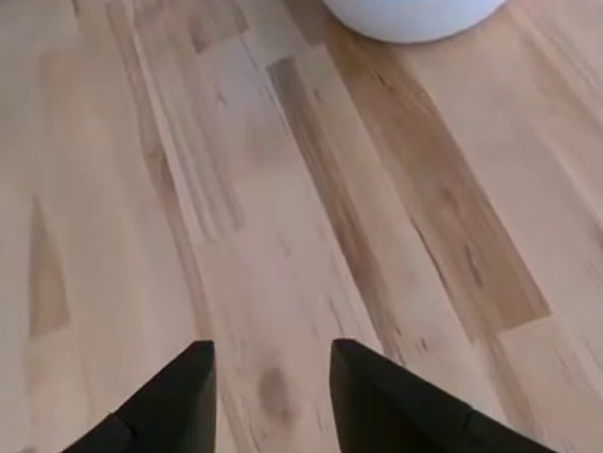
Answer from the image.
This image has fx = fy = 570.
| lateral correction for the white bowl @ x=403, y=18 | right |
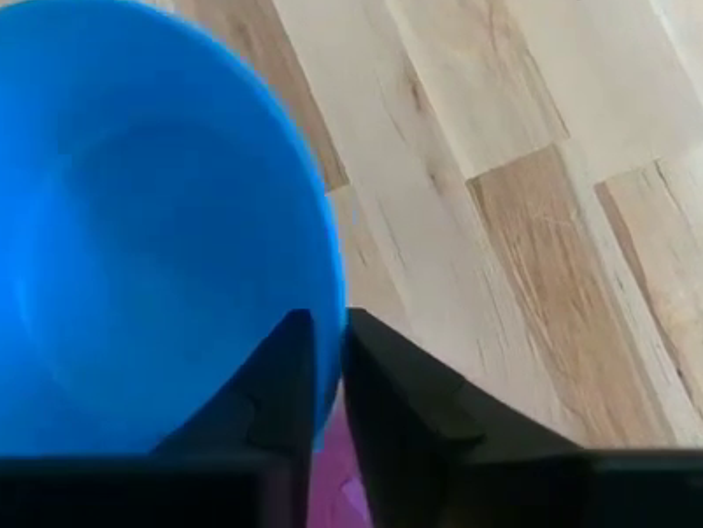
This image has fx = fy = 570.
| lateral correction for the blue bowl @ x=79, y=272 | left |
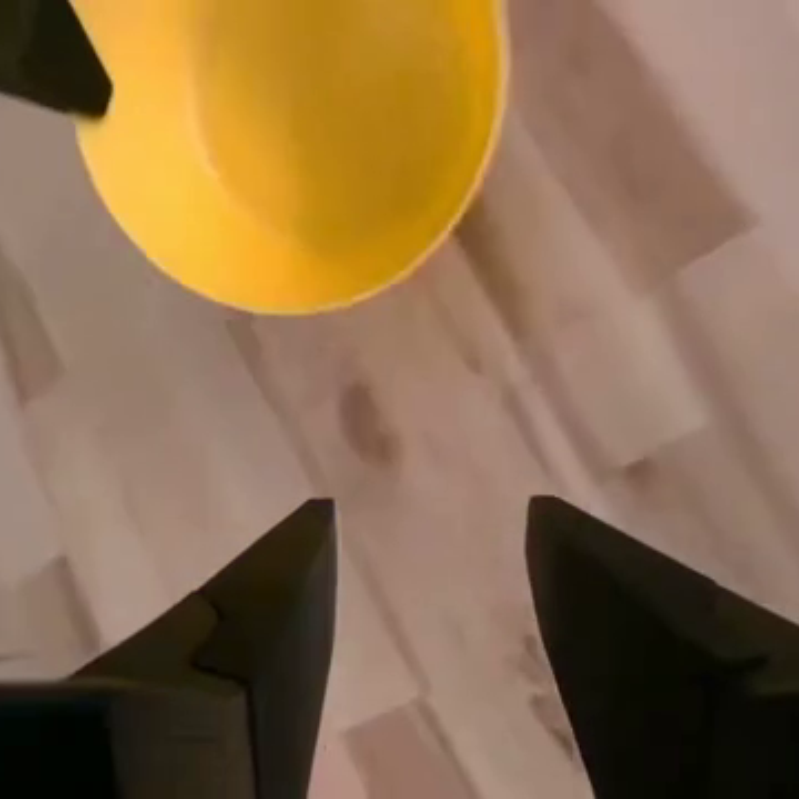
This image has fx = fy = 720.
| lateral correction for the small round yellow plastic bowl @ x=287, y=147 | left |
